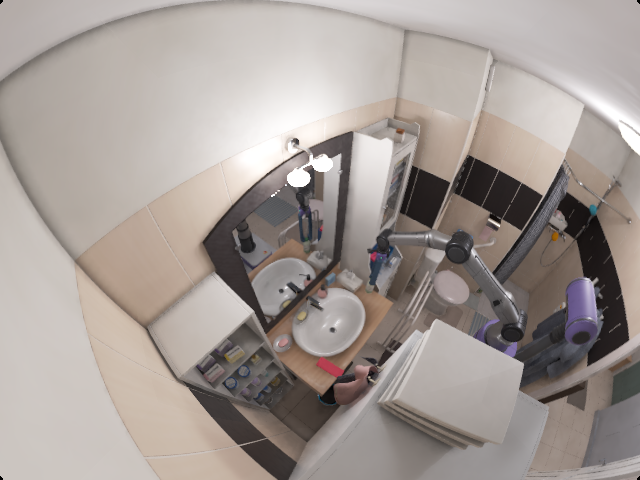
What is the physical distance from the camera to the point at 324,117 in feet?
2.988

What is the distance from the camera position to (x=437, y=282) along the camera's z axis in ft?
7.248

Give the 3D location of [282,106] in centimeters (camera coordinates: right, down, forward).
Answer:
(-12.7, -45.1, 71.6)

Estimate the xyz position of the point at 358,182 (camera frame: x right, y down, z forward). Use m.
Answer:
(0.217, -0.325, 1.315)

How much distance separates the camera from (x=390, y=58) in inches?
40.76

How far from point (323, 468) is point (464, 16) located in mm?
1190

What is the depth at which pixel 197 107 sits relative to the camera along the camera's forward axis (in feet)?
1.625

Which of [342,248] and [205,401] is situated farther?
[342,248]

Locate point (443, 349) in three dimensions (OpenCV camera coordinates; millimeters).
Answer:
(253, 224, 410)

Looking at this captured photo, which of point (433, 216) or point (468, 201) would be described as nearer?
point (433, 216)

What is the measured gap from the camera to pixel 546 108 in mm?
1051

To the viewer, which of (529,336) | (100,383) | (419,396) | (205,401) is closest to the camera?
(100,383)

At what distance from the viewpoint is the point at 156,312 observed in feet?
2.221

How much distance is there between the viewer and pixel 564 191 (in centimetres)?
125.9

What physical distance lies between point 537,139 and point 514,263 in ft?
4.635

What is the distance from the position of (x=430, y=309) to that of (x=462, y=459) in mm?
2299

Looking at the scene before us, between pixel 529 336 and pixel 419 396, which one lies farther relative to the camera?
pixel 529 336

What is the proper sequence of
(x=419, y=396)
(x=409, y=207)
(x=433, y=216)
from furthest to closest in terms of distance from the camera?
(x=409, y=207), (x=433, y=216), (x=419, y=396)

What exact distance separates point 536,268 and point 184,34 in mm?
3867

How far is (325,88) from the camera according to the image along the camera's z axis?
2.687 feet

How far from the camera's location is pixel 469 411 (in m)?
0.312

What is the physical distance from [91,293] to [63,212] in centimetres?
20.8

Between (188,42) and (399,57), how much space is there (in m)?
1.249
